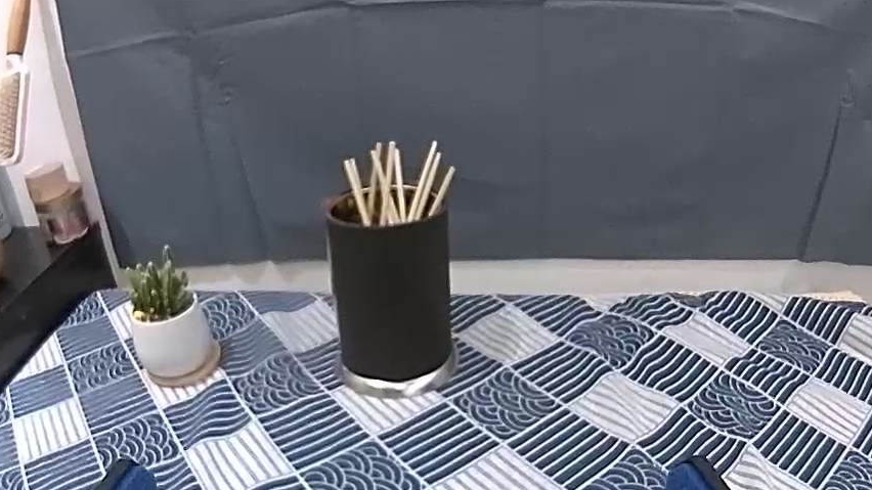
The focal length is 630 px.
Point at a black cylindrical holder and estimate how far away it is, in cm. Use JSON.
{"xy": [390, 275], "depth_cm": 51.3}
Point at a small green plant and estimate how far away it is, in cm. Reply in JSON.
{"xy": [157, 288], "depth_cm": 56.8}
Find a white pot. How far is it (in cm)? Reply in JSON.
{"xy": [174, 349], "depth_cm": 57.2}
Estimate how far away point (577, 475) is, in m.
0.461
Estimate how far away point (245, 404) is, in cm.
56.2
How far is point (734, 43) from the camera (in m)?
0.584
